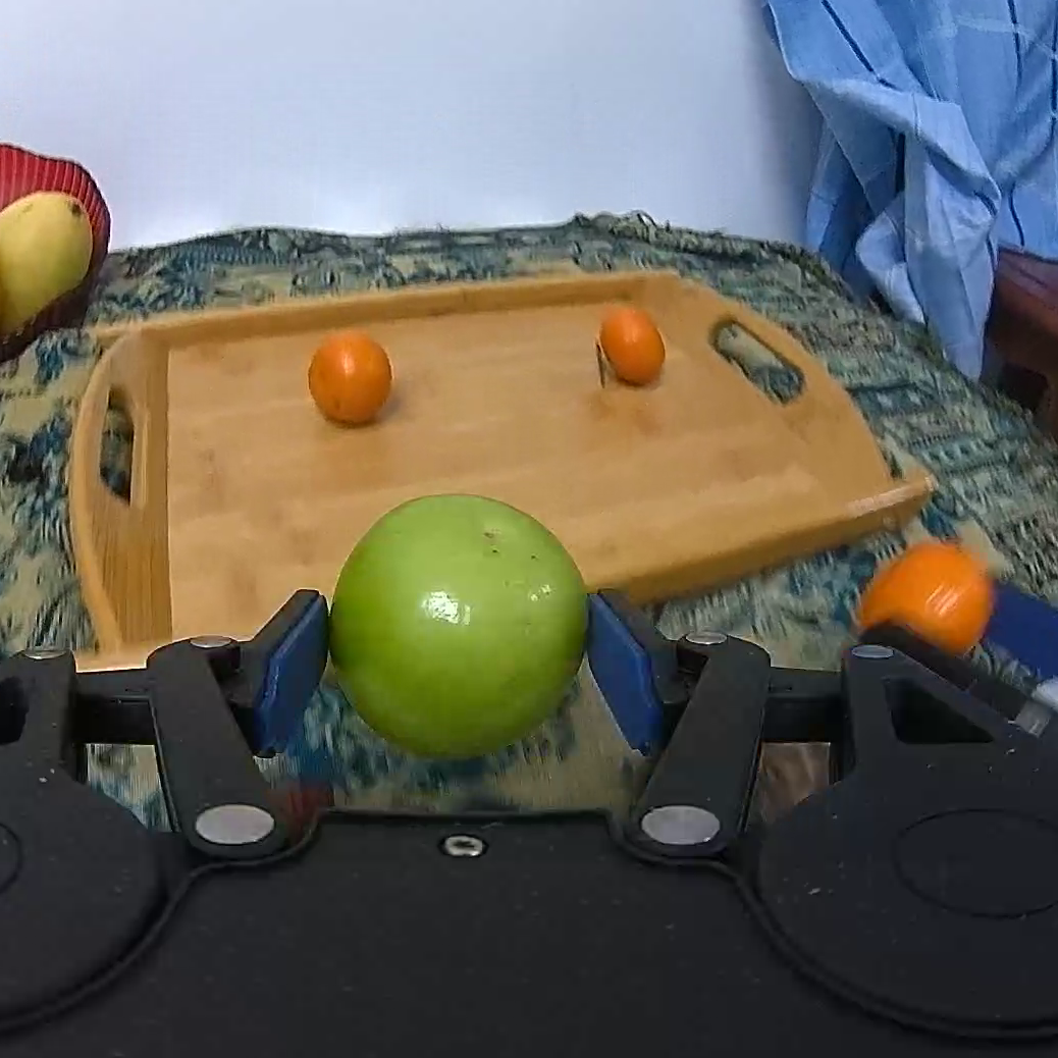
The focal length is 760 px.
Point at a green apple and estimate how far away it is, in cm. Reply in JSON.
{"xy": [457, 613], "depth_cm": 13.2}
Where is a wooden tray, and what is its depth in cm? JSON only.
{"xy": [683, 483], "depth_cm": 34.7}
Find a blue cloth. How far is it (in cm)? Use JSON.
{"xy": [950, 14], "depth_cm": 56.6}
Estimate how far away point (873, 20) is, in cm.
65.9
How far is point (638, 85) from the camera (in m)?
0.74
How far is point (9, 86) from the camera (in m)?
0.58
